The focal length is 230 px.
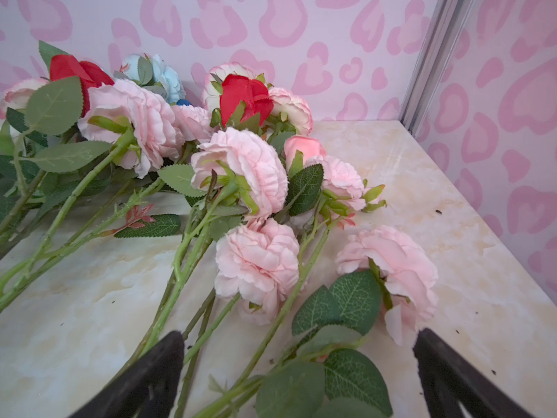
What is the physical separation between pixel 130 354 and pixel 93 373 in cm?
2.1

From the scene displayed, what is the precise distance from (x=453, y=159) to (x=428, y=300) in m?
0.317

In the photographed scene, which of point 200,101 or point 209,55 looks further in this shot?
point 200,101

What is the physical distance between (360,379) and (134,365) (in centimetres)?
11.2

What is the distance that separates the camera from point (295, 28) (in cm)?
34.9

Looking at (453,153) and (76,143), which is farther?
(453,153)

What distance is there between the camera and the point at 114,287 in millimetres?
204

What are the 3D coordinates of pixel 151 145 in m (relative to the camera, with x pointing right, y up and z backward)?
(-0.107, 0.051, -0.210)

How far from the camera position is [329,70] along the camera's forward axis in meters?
0.388

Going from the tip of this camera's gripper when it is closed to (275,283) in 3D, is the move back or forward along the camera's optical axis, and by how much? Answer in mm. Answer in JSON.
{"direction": "forward", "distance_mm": 67}

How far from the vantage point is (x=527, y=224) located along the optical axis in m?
0.256

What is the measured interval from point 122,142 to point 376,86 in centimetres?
39.6

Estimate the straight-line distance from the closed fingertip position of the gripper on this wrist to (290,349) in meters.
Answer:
0.058

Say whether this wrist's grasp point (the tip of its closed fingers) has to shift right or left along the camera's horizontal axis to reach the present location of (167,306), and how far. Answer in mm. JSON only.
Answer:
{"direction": "left", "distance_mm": 78}

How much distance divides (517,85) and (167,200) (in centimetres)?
43.3

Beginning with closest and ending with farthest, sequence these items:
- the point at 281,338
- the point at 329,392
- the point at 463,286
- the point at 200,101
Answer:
the point at 329,392 < the point at 281,338 < the point at 463,286 < the point at 200,101

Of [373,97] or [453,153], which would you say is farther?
[373,97]

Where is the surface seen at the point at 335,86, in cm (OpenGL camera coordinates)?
(10.1, 20.1, -40.5)

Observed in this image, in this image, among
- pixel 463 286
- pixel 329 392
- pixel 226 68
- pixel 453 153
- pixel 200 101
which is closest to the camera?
pixel 329 392

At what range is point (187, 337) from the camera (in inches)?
6.51

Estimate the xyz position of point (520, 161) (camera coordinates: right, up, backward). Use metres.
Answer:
(0.296, 0.054, -0.260)

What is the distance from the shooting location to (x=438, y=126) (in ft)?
1.258

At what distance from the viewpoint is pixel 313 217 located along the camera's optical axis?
0.211 m

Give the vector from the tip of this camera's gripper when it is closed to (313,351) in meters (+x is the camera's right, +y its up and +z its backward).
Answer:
(0.013, -0.027, -0.040)

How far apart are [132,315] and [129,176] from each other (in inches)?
4.76

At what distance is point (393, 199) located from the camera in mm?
273

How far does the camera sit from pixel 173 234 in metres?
0.220
